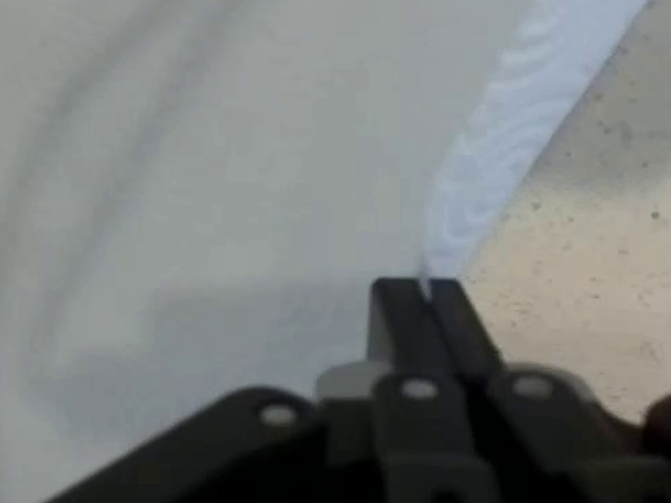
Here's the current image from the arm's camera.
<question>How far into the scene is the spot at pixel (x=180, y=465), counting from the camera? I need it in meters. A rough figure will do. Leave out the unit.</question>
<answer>0.11</answer>
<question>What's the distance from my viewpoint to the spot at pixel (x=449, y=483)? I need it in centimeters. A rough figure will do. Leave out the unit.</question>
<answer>10</answer>
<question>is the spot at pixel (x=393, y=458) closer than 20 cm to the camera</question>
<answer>yes</answer>
